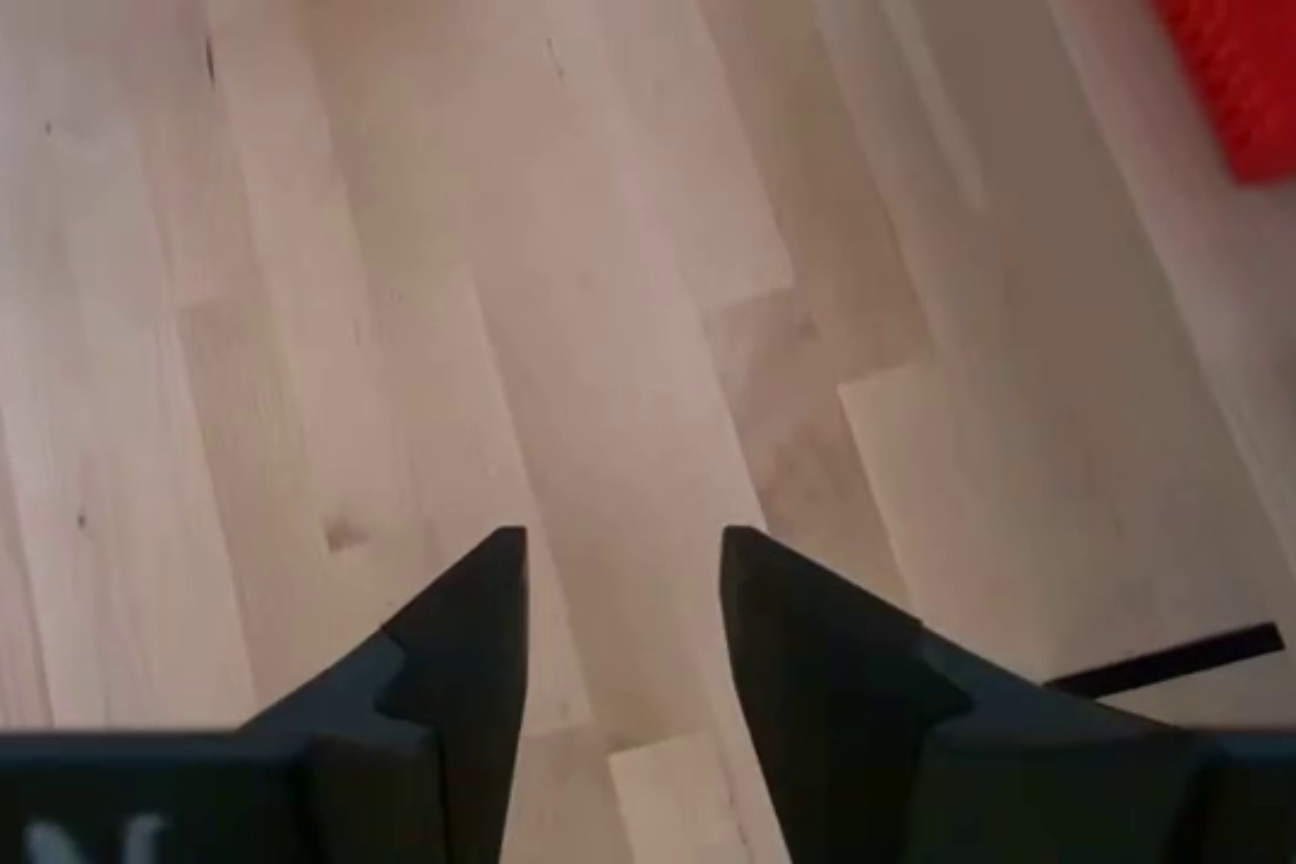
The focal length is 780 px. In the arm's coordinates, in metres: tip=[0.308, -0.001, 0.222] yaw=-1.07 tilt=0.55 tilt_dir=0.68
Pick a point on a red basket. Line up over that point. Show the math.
Red basket: at (1249, 39)
Where the gripper would land: (643, 571)
Offset right in the picture: about 0.140 m
Offset up in the picture: about 0.117 m
Picture right, in the arm's axes = (cos(yaw), sin(yaw)) = (cos(-1.07), sin(-1.07)) = (0.480, -0.877)
Picture up, in the arm's axes = (-sin(yaw), cos(yaw)) = (0.877, 0.480)
Move = offset right * picture right + offset up * picture up = 0.140 * (0.480, -0.877) + 0.117 * (0.877, 0.480) = (0.170, -0.067) m
Goal = tip + move = (0.308, -0.001) + (0.170, -0.067) = (0.478, -0.068) m
Length of the move = sqrt(0.170^2 + (-0.067)^2) = 0.183 m
Lined up to begin with (within 0.02 m)? 0.183 >= 0.02, so no
